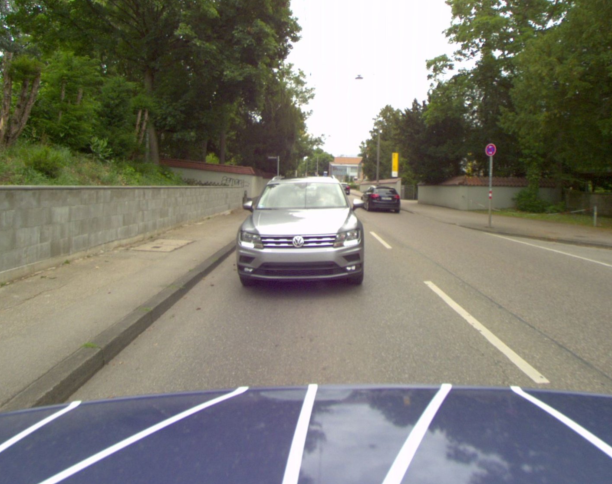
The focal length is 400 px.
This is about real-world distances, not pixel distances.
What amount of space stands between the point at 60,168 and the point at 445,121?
70.1ft

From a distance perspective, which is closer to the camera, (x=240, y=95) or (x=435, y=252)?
(x=435, y=252)

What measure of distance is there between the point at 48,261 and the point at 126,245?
2.39 meters

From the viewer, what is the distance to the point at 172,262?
300 inches

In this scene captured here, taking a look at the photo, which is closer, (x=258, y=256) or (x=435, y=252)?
(x=258, y=256)

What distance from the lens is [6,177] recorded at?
7.57m

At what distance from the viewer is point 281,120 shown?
992 inches

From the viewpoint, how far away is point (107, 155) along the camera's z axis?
12178 mm

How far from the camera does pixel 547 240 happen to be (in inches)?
452

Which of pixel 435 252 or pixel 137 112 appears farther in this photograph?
pixel 137 112

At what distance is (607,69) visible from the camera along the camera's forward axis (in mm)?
12678

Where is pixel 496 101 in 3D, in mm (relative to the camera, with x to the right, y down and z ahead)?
(12112, -8896, 23823)

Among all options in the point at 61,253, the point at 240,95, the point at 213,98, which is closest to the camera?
the point at 61,253

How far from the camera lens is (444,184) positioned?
82.8 ft

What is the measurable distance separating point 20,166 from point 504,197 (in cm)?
2282

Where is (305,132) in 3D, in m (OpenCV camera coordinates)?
(0.04, -10.14, 35.57)

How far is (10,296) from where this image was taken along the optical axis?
521 cm

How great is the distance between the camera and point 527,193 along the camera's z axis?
21421mm

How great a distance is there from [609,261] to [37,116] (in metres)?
14.5

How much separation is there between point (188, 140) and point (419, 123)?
1589 centimetres

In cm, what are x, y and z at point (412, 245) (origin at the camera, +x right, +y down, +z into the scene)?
(274, 5, 1014)

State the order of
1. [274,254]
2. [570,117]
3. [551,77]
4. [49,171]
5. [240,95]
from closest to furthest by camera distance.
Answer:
[274,254] < [49,171] < [551,77] < [570,117] < [240,95]

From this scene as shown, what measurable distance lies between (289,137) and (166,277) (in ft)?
67.2
